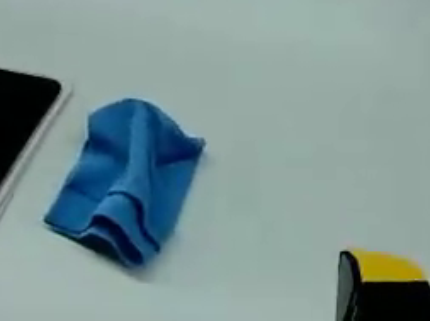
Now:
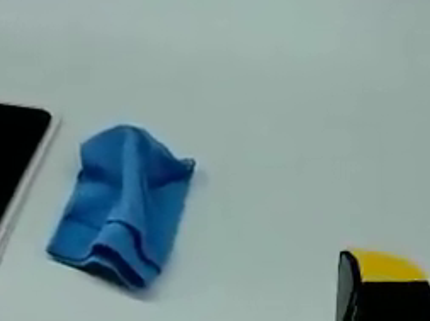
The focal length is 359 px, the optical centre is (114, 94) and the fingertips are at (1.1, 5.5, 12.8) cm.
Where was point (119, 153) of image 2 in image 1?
[128, 126]
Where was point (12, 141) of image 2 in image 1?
[19, 110]
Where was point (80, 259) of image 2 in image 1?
[79, 230]
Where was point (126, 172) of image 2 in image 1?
[133, 145]
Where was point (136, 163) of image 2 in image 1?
[145, 138]
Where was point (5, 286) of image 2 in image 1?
[0, 254]
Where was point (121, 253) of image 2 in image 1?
[122, 226]
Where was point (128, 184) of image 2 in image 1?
[135, 158]
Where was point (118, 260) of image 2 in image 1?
[117, 233]
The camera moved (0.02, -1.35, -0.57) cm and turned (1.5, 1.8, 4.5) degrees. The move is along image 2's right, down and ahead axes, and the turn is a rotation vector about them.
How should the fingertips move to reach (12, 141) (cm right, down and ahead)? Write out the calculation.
In image 1: (19, 110)
Lens distortion: too large to triangulate
Depth by eye ≈ 28.1 cm
Right of the camera ≈ -8.2 cm
Down from the camera ≈ 3.8 cm
From the fingertips = (right, down, depth) − fingertips = (-8.2, 3.8, 28.1) − (1.1, 5.5, 12.8) = (-9.3, -1.7, 15.3) cm
Would closing now pinch that exact spot? no
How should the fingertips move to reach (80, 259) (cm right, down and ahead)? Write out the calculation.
In image 1: (79, 230)
Lens distortion: too large to triangulate
Depth by eye ≈ 20.2 cm
Right of the camera ≈ -2.0 cm
Down from the camera ≈ 10.1 cm
From the fingertips = (right, down, depth) − fingertips = (-2.0, 10.1, 20.2) − (1.1, 5.5, 12.8) = (-3.1, 4.6, 7.4) cm
Would closing now pinch that exact spot? no
